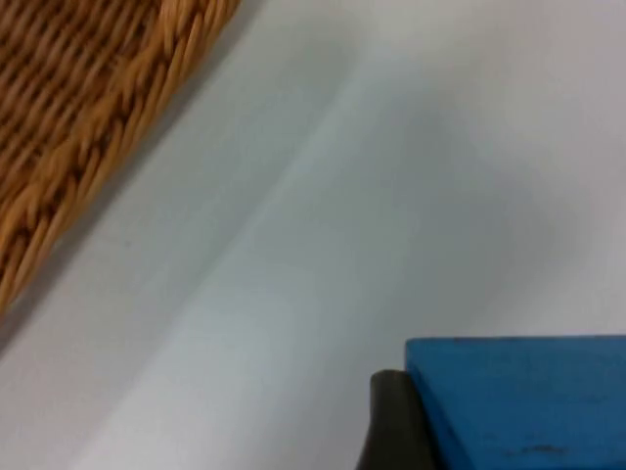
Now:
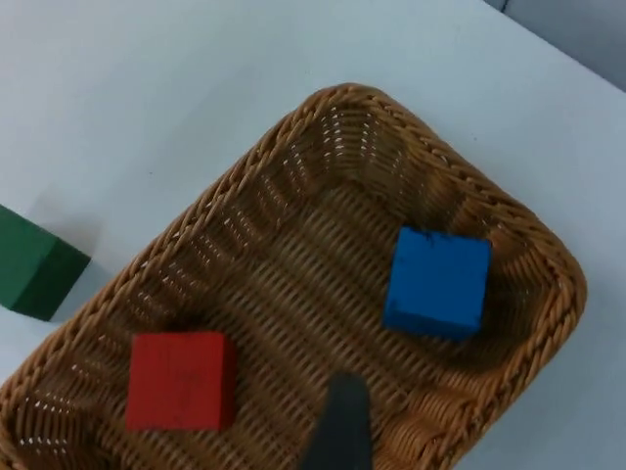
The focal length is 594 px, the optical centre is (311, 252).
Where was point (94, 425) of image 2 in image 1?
out of view
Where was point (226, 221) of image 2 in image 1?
out of view
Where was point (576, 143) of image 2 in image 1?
out of view
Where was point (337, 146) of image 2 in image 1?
out of view
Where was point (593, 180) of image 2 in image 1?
out of view
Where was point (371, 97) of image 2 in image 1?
out of view
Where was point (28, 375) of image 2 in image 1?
out of view
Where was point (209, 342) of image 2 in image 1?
out of view
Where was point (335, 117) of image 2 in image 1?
out of view
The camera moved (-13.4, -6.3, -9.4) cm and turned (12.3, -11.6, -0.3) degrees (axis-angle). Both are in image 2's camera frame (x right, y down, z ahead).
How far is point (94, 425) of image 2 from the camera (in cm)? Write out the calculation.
Same point in image 1: out of view, so can't triangulate
Depth ~ 36.2 cm
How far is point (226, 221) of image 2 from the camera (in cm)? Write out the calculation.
Same point in image 1: out of view, so can't triangulate
Depth ~ 35.2 cm
